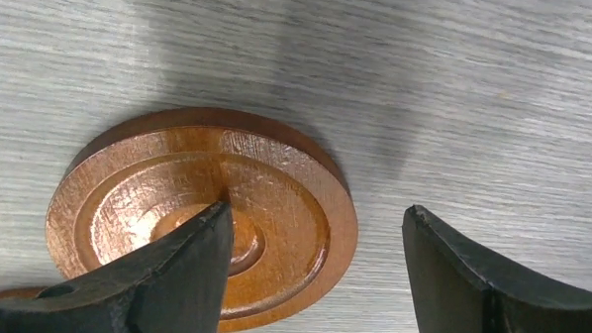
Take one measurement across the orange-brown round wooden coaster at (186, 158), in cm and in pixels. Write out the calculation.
Real size ≈ 10.4 cm
Opposite edges: (72, 165), (350, 261)
Apparent size = √((350 - 72)² + (261 - 165)²) = 294 px
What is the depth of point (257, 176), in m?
0.141
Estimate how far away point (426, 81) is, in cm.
13.9
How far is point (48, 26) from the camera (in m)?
0.112
